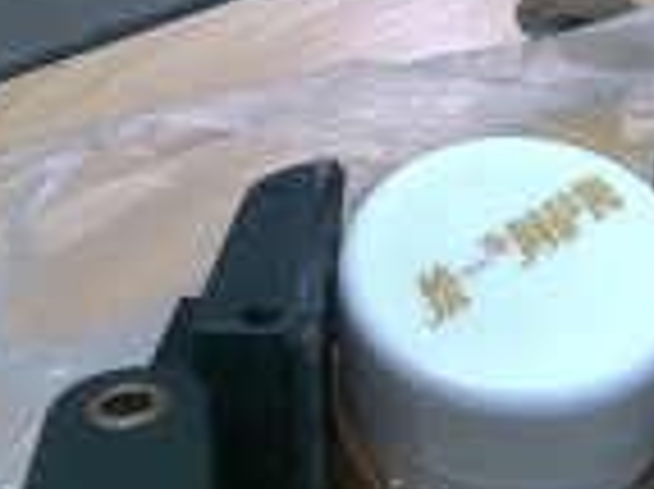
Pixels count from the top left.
The scene depth at the surface at <418, 299> is 8 cm.
Seen from the camera, the surface at <166, 11> lies at a depth of 142 cm.
In camera coordinates, the surface at <359, 409> has a depth of 8 cm.
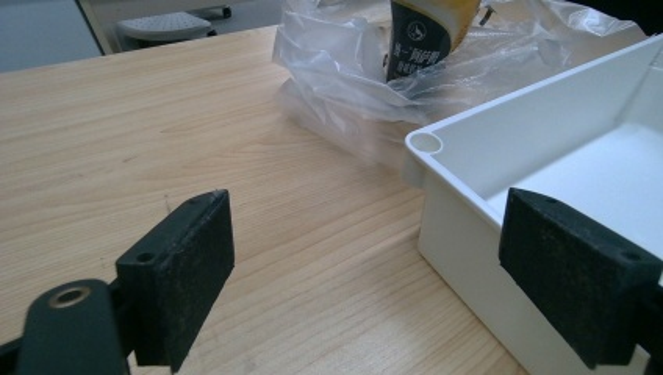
The scene depth at the surface at <149, 108> is 32 cm.
Seen from the camera, the surface at <540, 99> lies at a depth of 22 cm.
In camera coordinates, the surface at <27, 52> has a depth of 108 cm.
